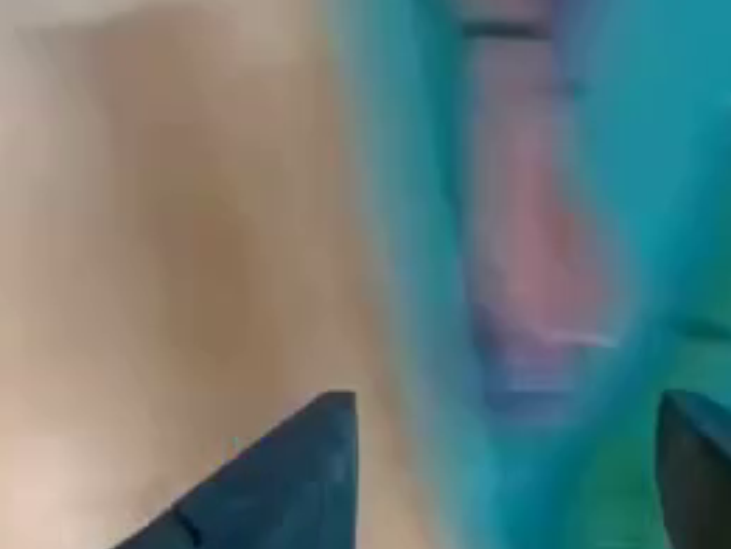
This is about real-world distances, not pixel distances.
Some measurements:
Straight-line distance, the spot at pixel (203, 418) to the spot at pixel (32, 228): 6.7 cm.
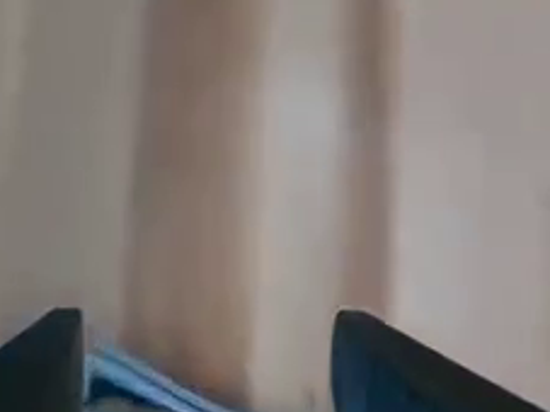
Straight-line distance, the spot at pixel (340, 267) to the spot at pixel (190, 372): 6.0 cm.
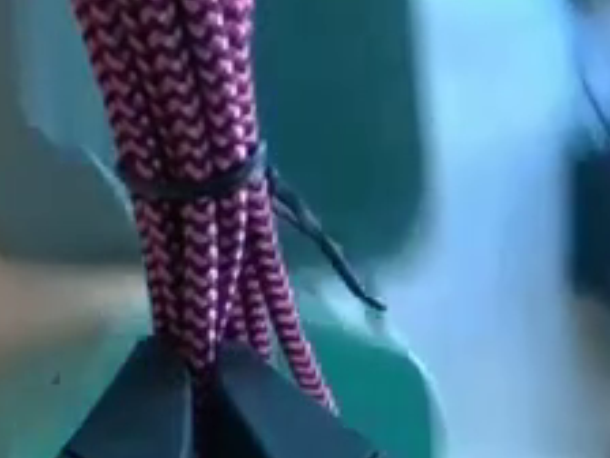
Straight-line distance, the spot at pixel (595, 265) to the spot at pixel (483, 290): 49.9 cm.
